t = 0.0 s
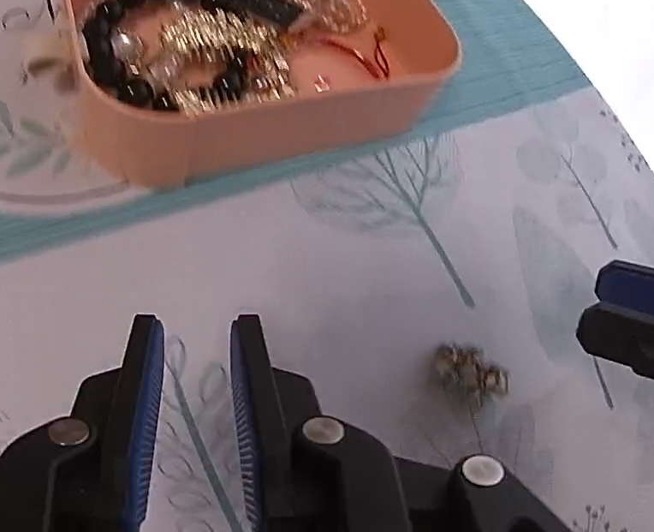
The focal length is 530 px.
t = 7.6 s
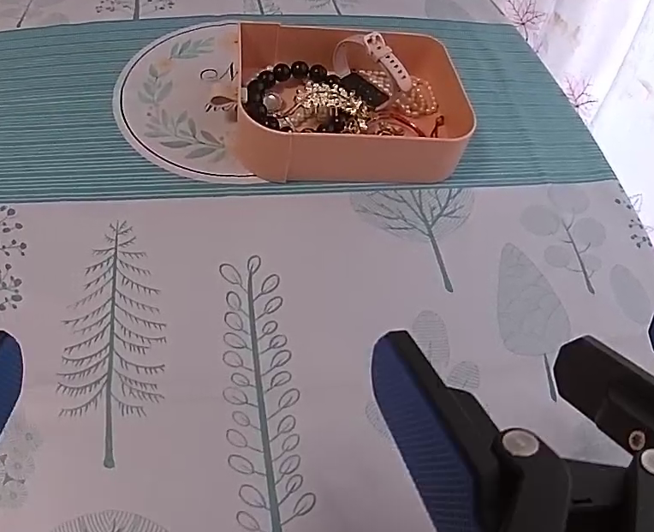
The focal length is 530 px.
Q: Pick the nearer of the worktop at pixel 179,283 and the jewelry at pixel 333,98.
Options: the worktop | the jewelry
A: the worktop
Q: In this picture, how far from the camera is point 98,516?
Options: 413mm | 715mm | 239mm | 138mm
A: 239mm
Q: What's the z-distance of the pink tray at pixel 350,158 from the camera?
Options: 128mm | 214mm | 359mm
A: 359mm
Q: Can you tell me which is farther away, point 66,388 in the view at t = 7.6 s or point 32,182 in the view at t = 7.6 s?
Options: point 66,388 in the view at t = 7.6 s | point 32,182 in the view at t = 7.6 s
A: point 32,182 in the view at t = 7.6 s
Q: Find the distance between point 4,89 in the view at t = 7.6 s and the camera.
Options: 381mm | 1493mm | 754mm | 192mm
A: 381mm
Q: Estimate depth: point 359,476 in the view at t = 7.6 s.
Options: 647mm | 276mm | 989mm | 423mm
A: 276mm
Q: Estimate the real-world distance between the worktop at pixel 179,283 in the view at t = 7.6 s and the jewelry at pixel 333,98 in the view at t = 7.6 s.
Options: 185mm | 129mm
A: 185mm
